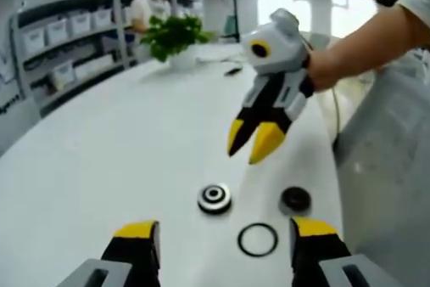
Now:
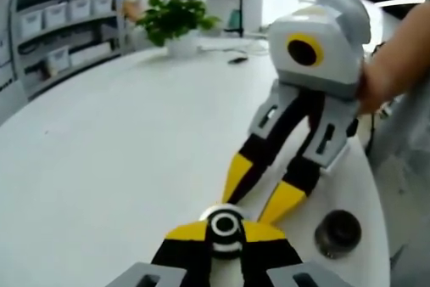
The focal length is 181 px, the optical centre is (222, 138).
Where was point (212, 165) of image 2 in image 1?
[211, 159]
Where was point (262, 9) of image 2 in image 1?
[257, 10]
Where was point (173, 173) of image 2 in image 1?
[185, 166]
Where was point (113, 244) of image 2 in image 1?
[148, 212]
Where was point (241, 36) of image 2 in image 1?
[238, 40]
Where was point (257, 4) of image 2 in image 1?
[252, 6]
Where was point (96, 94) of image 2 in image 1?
[112, 109]
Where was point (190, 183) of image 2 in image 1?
[196, 172]
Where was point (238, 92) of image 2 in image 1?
[231, 103]
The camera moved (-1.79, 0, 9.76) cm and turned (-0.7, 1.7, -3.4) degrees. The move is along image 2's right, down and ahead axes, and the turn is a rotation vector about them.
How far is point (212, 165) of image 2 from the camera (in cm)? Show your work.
In image 1: (211, 159)
Lens distortion: small
With the camera's turn undone = (211, 159) rotated by (0.7, -1.7, 3.4) degrees = (204, 156)
Shift in y = 156 - 165 = -9 px, too small to triangulate
Estimated depth ≈ 20.1 cm
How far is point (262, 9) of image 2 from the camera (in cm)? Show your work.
In image 1: (257, 10)
Lens distortion: too large to triangulate
Estimated depth ≈ 384.2 cm
